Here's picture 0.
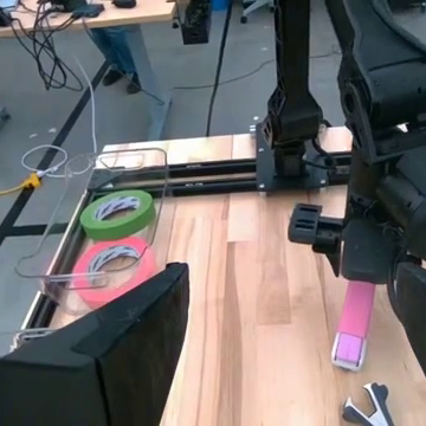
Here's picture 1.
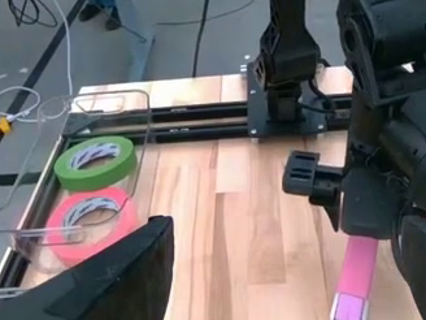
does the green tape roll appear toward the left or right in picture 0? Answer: left
